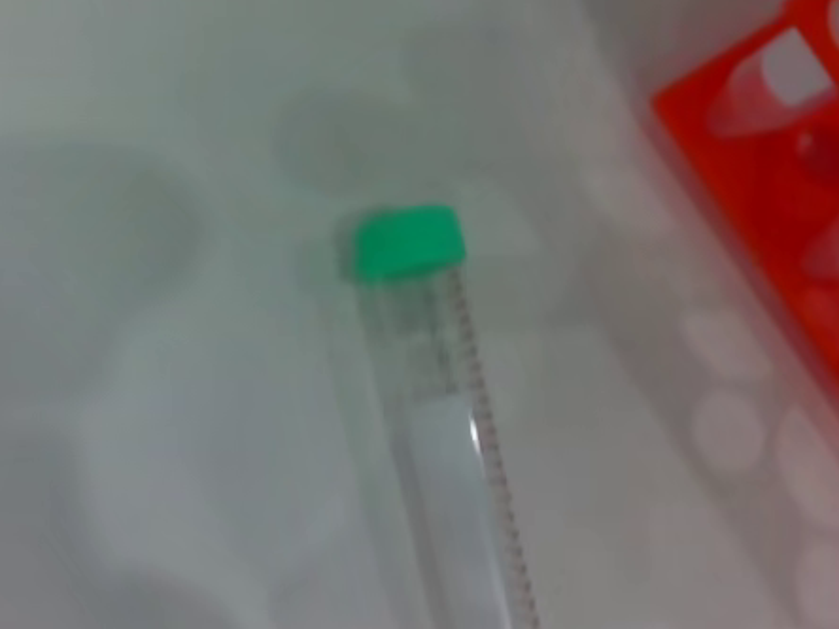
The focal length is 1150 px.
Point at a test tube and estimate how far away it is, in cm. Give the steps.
Pixel: (409, 252)
Opposite edges: (396, 460), (498, 440)
Apparent size = √((498 − 396)² + (460 − 440)²) = 104 px
Real size ≈ 2.1 cm
Depth = focal length × real size ÷ apparent size = 1150 × 2.1 ÷ 104 = 23.2 cm
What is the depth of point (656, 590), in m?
0.237
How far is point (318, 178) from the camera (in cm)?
24.4
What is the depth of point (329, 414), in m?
0.231
